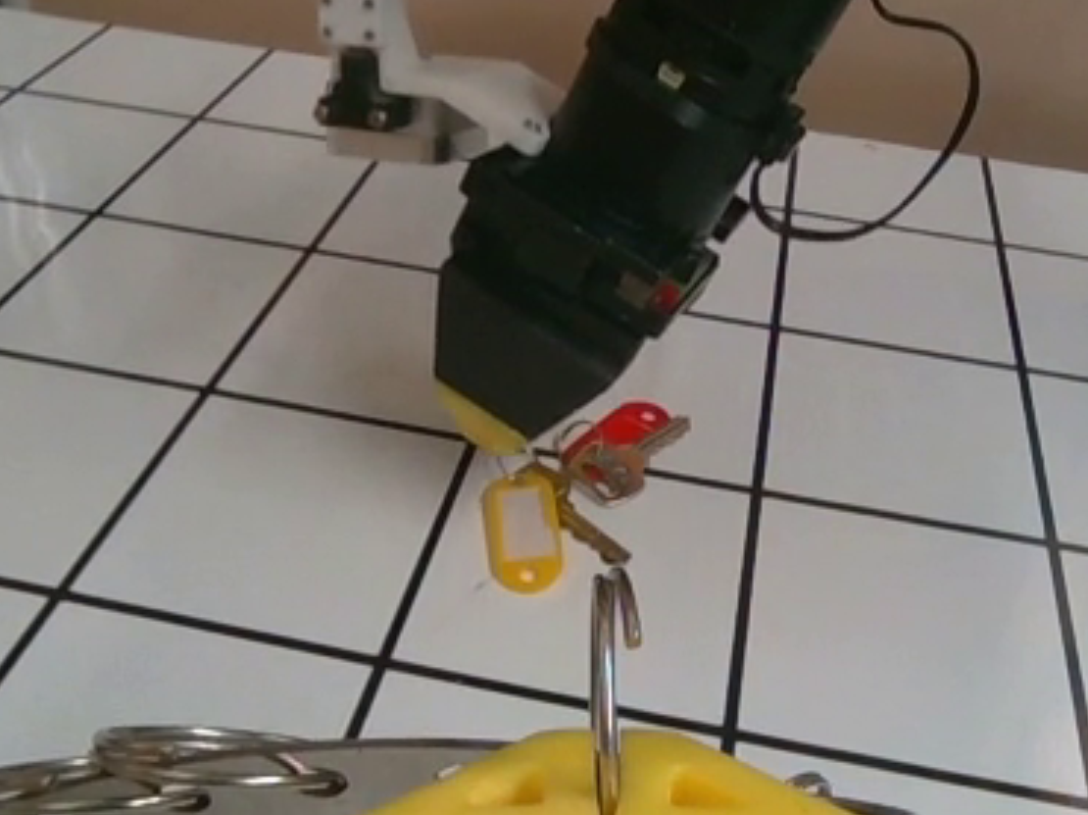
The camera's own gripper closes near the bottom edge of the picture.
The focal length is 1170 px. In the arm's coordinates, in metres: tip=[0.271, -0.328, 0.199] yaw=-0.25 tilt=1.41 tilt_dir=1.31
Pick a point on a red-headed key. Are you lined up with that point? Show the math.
Red-headed key: pixel (621, 439)
Where the gripper would land if it went straight down: below the picture
Error right in the picture ≈ 0.018 m
Error up in the picture ≈ 0.264 m
Picture right, in the arm's axes = (cos(yaw), sin(yaw)) = (cos(-0.25), sin(-0.25)) = (0.969, -0.247)
Picture up, in the arm's axes = (-sin(yaw), cos(yaw)) = (0.247, 0.969)
Move = error right × picture right + error up × picture up = 0.018 × (0.969, -0.247) + 0.264 × (0.247, 0.969) = (0.083, 0.251) m
New position = tip + move = (0.271, -0.328) + (0.083, 0.251) = (0.354, -0.077) m
Length of the move = √(0.083² + 0.251²) = 0.264 m
Lined up (within 0.02 m)? 0.264 ≥ 0.02, so no
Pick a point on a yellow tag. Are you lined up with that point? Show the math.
Yellow tag: pixel (519, 536)
Where the gripper would land if it went straight down: below the picture
Error right in the picture ≈ -0.015 m
Error up in the picture ≈ 0.217 m
Picture right, in the arm's axes = (cos(yaw), sin(yaw)) = (cos(-0.25), sin(-0.25)) = (0.969, -0.247)
Picture up, in the arm's axes = (-sin(yaw), cos(yaw)) = (0.247, 0.969)
Move = error right × picture right + error up × picture up = -0.015 × (0.969, -0.247) + 0.217 × (0.247, 0.969) = (0.039, 0.214) m
New position = tip + move = (0.271, -0.328) + (0.039, 0.214) = (0.310, -0.114) m
Length of the move = √(0.039² + 0.214²) = 0.218 m
Lined up (within 0.02 m)? 0.218 ≥ 0.02, so no
